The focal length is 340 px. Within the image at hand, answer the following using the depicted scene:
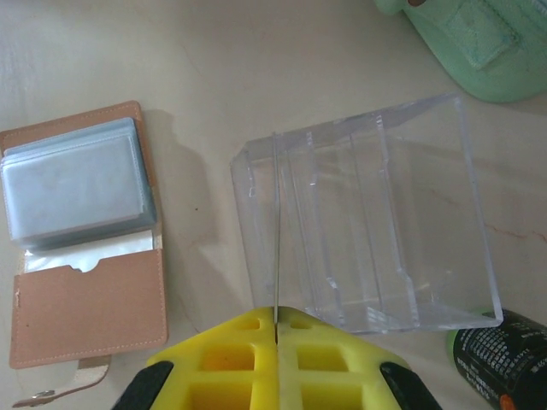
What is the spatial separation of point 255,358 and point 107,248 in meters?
0.182

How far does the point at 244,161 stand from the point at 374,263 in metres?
0.104

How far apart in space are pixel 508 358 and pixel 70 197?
0.838 feet

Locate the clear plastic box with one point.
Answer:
[367,231]

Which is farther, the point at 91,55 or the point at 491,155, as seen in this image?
the point at 91,55

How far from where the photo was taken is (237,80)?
0.219 metres

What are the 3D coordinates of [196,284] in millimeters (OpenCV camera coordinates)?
(-49, 52, 219)

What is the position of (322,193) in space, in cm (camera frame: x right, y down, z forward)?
(3.2, -0.7, 21.0)

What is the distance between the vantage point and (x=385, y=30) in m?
0.210

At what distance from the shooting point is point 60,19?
23.3cm

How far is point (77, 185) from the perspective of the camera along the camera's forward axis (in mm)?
214

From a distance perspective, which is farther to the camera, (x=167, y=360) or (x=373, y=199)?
(x=373, y=199)

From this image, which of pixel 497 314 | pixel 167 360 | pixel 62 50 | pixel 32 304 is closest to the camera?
pixel 167 360

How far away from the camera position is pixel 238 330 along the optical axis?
76 millimetres

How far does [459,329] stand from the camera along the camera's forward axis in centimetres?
19.1

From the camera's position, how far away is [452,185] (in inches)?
7.99

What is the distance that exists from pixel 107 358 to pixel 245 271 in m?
0.100

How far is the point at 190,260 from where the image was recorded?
8.67 inches
